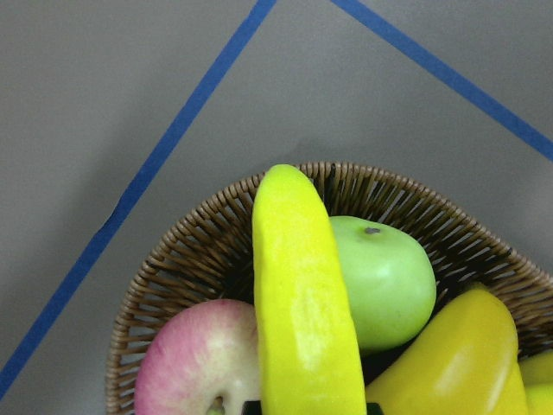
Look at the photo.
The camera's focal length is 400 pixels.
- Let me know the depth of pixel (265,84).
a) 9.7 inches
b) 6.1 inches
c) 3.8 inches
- a
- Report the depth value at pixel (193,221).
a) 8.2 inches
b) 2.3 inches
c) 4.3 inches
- a
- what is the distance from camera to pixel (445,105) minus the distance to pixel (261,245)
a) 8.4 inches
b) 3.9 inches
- b
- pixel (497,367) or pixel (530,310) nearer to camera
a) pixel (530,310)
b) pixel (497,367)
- b
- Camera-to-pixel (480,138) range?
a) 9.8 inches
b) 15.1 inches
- a
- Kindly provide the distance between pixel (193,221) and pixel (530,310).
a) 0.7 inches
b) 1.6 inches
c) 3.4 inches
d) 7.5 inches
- d
